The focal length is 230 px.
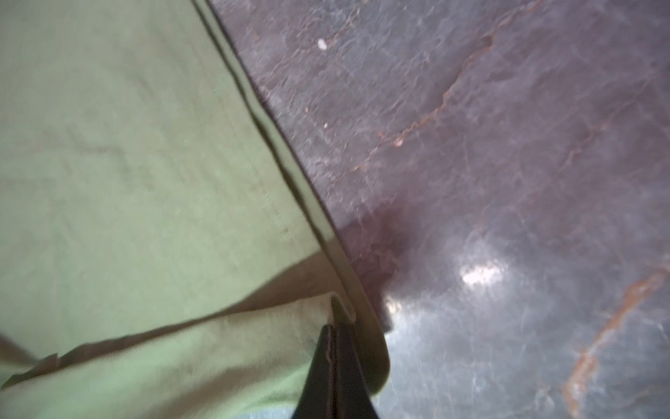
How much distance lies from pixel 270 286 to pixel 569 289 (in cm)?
15.3

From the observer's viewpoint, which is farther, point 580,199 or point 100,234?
point 100,234

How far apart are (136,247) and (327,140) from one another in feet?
0.516

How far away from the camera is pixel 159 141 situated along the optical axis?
159 mm

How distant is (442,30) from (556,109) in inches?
2.40

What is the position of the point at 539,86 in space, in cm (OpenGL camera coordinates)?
(9.3, 4.9, -10.4)

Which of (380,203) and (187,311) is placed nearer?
(380,203)

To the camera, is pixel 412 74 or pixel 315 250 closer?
pixel 412 74

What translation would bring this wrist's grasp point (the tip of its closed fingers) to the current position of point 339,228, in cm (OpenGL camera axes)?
(0.6, 3.8, -4.0)

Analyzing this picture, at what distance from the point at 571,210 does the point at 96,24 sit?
30.5 centimetres

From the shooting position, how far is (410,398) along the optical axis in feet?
0.438

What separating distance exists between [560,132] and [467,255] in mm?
65

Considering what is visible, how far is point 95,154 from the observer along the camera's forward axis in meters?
0.176

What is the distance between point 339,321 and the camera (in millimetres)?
132

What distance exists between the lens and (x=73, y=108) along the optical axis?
0.178m

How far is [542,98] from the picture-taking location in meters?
0.104

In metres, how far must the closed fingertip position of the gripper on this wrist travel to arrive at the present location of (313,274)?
0.047

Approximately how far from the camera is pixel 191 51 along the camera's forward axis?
0.147 meters

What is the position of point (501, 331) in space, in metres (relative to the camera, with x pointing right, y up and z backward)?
(0.086, -0.060, -0.118)

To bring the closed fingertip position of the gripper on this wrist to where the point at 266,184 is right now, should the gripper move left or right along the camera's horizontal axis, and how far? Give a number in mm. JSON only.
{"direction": "left", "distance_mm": 38}

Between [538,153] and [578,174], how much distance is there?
0.71 inches

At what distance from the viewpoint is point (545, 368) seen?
114 mm

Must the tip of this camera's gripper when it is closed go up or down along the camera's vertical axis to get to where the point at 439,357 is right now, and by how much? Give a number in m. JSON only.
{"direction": "down", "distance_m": 0.027}

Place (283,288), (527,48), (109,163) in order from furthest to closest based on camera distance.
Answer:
1. (109,163)
2. (283,288)
3. (527,48)

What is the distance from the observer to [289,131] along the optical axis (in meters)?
0.137

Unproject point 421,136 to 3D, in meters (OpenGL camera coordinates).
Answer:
(0.046, 0.032, -0.119)

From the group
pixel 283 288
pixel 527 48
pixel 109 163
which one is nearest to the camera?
pixel 527 48
